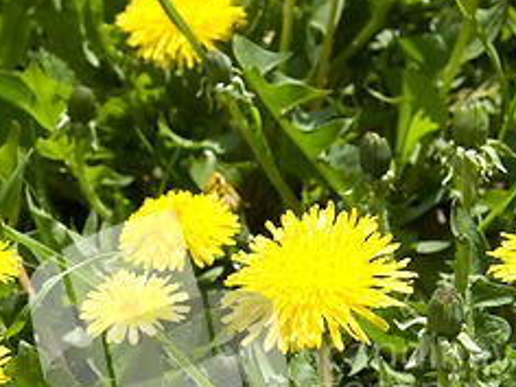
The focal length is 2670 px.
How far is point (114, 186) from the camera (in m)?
0.909
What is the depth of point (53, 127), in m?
0.886
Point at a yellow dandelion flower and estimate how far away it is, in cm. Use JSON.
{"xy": [318, 278], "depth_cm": 65.6}
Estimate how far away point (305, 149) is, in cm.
86.0
